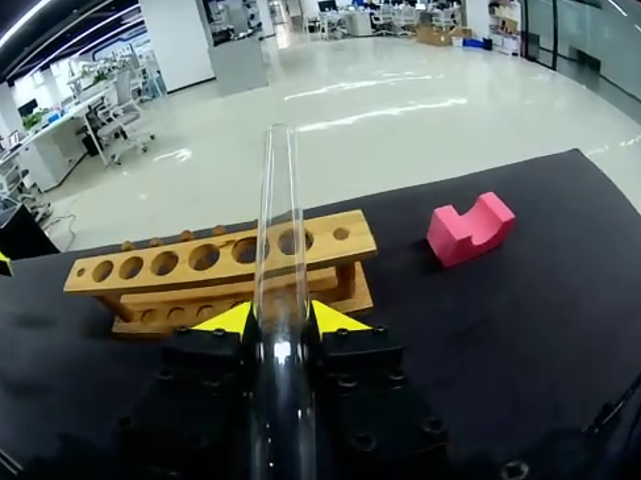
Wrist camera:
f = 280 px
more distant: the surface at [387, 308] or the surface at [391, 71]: surface at [391, 71]
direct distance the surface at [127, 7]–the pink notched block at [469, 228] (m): 6.50
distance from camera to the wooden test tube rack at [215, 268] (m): 0.16
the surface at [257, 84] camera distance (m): 3.22
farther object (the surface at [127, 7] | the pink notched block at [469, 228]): surface at [127, 7]
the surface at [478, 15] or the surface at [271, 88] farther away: surface at [478, 15]
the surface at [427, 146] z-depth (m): 1.90
